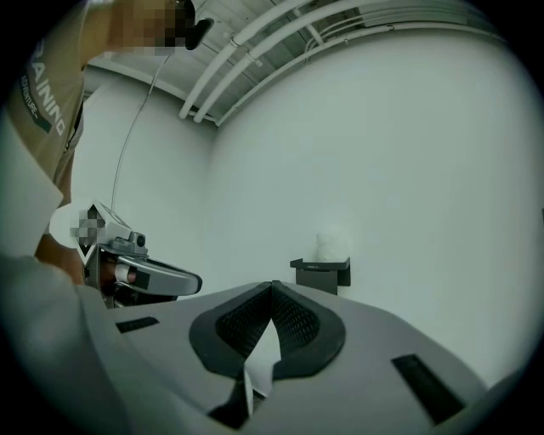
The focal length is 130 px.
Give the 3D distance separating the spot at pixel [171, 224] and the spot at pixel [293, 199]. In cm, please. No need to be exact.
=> 101 centimeters.
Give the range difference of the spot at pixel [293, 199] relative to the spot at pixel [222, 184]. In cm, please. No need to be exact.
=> -44 centimeters.
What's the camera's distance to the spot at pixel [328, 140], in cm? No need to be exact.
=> 48 centimeters.
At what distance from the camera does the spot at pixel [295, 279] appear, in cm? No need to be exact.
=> 48 centimeters.
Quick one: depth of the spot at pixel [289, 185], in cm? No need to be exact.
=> 58 centimeters.
